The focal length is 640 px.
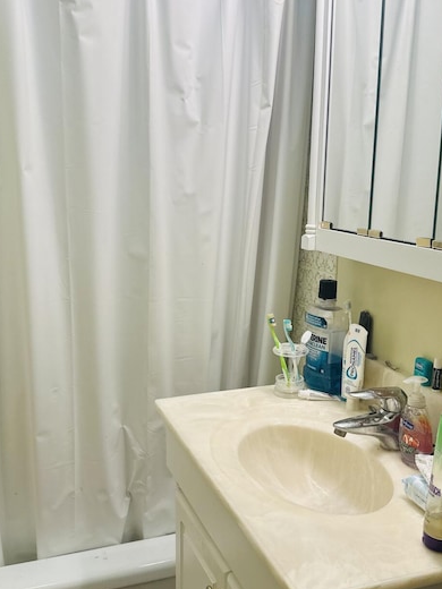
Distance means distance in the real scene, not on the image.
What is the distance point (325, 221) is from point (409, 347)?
0.35 meters

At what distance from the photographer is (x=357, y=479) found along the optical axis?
1.24m

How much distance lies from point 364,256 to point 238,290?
21.7 inches

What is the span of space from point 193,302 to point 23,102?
0.66 m

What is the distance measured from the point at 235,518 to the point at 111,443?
2.61 feet

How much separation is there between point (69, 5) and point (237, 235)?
70 cm

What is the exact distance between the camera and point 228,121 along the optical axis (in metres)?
1.71

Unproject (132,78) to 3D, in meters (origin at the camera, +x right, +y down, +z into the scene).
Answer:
(-0.22, -0.54, 1.62)

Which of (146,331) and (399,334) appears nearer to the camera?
(399,334)

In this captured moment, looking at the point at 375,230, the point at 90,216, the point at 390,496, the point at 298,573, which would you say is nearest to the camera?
the point at 298,573

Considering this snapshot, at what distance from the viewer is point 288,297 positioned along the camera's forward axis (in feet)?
6.14

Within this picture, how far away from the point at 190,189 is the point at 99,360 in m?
0.52

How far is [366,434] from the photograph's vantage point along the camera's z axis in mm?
1256

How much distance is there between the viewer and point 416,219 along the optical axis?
4.02 feet

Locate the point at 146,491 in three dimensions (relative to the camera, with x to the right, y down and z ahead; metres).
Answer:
(-0.22, 0.57, 1.84)

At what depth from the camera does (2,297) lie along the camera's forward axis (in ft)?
5.29

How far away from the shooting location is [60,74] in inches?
60.9

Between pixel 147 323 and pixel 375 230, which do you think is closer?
pixel 375 230

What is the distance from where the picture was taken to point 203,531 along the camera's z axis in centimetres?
131

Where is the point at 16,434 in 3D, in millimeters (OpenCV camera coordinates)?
(-549, 376, 1697)

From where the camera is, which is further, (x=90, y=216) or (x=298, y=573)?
(x=90, y=216)

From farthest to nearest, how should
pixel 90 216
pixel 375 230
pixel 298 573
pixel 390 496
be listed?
pixel 90 216 → pixel 375 230 → pixel 390 496 → pixel 298 573

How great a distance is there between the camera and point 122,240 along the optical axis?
1683mm
